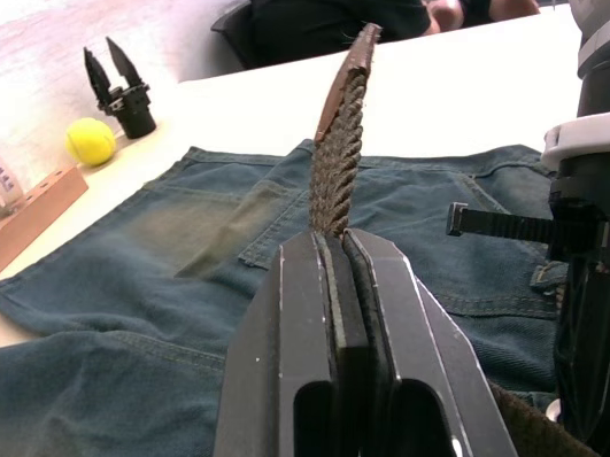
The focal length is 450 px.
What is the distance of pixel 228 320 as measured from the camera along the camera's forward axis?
0.977 ft

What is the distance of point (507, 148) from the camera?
1.234 feet

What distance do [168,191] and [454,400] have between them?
0.50 metres

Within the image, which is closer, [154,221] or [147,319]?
[147,319]

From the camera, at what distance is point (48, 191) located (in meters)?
0.56

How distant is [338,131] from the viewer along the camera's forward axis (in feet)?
0.37

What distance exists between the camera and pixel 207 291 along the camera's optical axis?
1.079 ft

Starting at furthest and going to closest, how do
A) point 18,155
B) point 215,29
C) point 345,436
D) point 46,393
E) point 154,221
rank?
point 215,29 → point 18,155 → point 154,221 → point 46,393 → point 345,436

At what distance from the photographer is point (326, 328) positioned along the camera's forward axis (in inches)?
2.46

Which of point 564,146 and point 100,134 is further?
point 100,134

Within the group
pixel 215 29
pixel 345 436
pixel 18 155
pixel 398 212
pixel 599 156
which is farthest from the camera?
pixel 215 29

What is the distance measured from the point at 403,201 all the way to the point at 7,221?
1.465ft

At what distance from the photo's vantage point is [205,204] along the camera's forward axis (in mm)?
464

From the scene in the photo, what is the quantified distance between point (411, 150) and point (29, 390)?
379mm

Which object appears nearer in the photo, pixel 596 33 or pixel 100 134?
pixel 596 33

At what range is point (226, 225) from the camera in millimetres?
394

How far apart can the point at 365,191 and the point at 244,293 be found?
0.14 metres

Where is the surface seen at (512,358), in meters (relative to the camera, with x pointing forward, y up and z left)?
(0.212, -0.062, -0.099)

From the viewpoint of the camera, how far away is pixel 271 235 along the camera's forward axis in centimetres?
36.8

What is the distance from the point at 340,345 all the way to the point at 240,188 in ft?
1.39

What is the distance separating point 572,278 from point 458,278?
0.12m

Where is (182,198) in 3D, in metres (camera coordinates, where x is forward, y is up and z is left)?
(0.492, 0.034, 0.136)

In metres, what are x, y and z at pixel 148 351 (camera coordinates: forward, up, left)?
(0.282, -0.079, 0.100)
